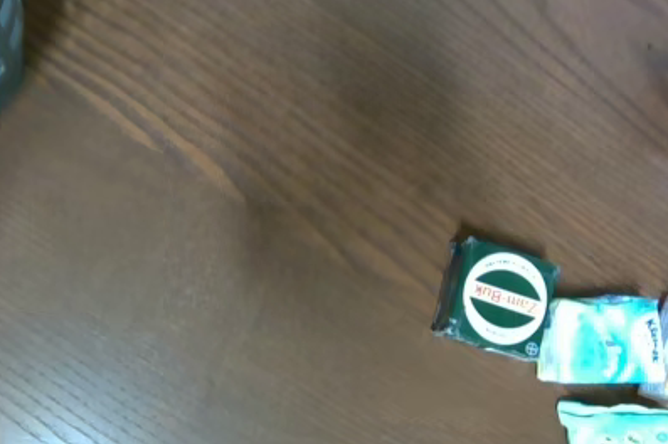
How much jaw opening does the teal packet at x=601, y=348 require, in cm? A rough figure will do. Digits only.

7

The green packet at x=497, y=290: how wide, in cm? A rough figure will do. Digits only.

6

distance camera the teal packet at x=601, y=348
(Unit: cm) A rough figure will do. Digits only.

33

